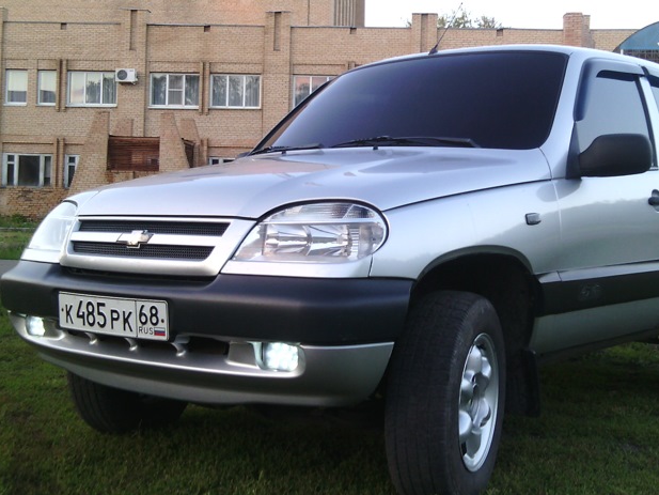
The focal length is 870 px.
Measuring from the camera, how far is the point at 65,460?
142 inches

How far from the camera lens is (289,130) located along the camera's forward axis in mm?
4577

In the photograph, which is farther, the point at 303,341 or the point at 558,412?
the point at 558,412

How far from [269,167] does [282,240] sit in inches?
27.8

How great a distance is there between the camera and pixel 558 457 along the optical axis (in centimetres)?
369

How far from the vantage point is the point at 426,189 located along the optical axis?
3.01 metres

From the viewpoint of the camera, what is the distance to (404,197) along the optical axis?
2.92 meters

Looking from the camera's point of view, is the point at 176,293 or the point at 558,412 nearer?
the point at 176,293

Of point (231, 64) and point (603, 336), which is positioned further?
point (231, 64)

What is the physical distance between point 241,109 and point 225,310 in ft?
120

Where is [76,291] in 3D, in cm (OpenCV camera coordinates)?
(-90, 15, 317)

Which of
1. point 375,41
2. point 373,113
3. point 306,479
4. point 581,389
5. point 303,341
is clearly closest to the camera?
point 303,341

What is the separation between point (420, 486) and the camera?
2941 mm

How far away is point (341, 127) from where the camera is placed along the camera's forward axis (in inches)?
168

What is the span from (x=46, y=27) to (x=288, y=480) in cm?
3968

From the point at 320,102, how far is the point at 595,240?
1.73 meters

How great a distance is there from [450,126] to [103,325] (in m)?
1.76

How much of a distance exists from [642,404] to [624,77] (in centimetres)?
182

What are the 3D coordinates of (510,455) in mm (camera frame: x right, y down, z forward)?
(780, 899, 3725)

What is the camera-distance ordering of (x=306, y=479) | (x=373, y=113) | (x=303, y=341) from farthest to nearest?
1. (x=373, y=113)
2. (x=306, y=479)
3. (x=303, y=341)

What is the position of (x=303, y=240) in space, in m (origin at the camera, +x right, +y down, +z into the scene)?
(-0.08, -0.02, 2.81)

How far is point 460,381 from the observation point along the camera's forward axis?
293 centimetres

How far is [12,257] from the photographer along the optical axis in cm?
1418
